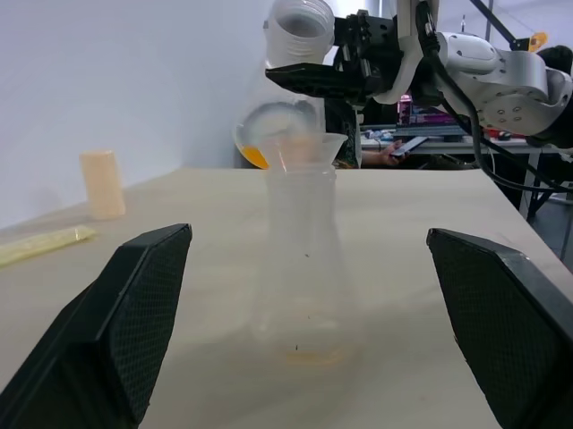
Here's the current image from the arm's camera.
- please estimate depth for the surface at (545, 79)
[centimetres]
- Approx. 29.3 cm.
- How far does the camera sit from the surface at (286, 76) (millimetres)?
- Approx. 275 mm.
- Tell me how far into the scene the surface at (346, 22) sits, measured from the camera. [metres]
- Approx. 0.285 m.
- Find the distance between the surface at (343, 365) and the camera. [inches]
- Approx. 8.9 in.
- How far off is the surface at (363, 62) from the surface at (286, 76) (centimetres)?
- Approx. 6.1 cm.
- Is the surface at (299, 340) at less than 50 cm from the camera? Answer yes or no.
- Yes.
